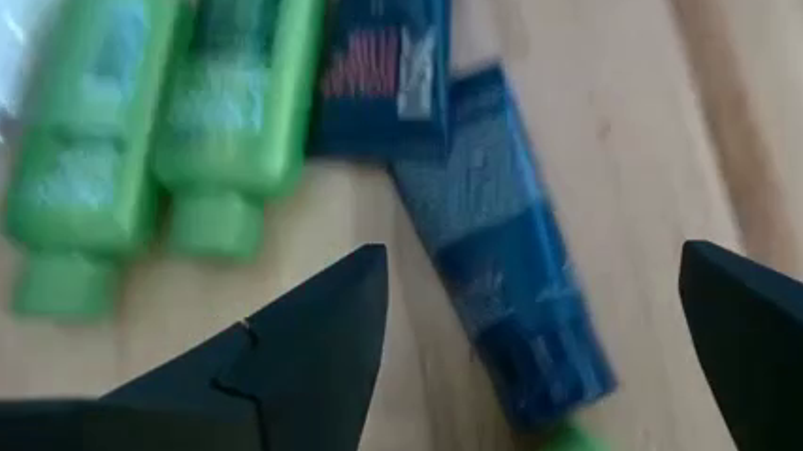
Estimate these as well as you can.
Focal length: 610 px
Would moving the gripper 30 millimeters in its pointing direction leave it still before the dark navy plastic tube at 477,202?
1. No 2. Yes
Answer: 2
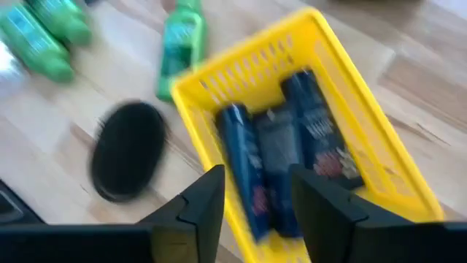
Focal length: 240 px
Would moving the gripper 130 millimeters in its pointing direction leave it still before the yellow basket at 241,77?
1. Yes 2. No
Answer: 2
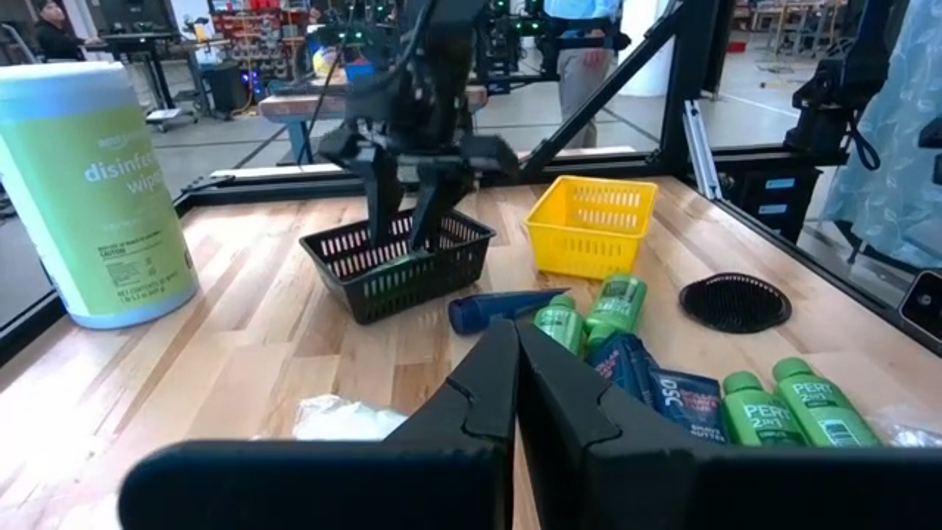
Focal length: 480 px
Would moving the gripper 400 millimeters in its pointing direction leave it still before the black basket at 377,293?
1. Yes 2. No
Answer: 2
